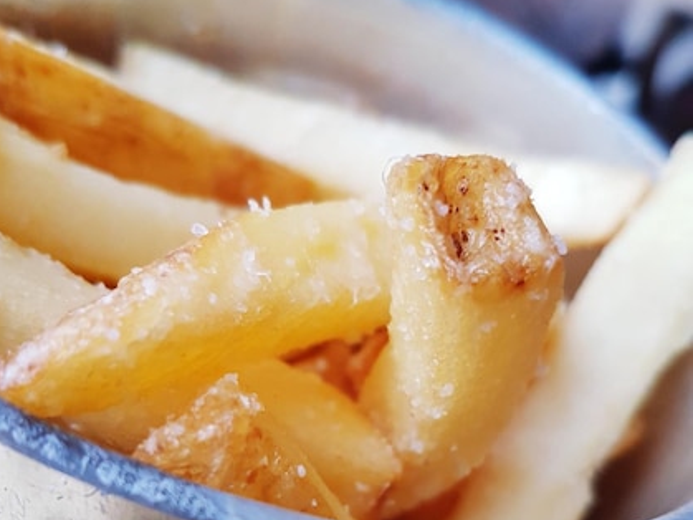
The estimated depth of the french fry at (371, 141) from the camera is 18.6 cm.
